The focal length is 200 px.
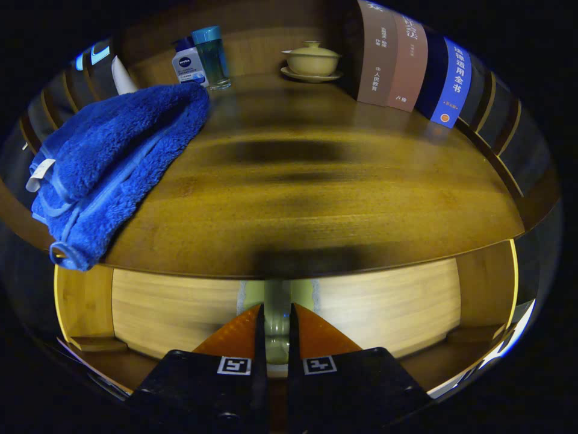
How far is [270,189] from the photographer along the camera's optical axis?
0.112 metres

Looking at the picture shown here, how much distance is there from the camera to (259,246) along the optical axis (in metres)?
0.095

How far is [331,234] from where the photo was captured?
98 mm

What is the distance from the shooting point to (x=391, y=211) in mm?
105

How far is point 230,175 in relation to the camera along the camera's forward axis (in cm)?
11.9

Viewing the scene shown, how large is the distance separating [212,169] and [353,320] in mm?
134

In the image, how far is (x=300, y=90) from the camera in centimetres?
19.0

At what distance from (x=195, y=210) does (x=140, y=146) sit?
0.239 feet

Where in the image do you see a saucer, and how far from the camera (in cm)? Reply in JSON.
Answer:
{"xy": [312, 78], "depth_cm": 19.3}

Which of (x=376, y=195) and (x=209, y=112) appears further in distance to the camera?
(x=209, y=112)

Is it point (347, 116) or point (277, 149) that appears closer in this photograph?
point (277, 149)

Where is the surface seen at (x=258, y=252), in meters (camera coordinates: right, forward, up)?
(-0.015, 0.094, -0.020)

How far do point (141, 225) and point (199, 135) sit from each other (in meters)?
0.100

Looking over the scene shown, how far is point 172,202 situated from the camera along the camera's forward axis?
109 mm

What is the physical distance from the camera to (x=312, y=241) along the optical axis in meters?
0.097

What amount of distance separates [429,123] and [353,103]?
0.100 meters

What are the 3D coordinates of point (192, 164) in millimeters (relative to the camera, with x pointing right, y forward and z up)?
(-69, 126, 44)

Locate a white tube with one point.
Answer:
(123,75)

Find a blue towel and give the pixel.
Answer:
(112, 163)

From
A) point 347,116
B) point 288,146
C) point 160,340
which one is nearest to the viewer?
point 160,340
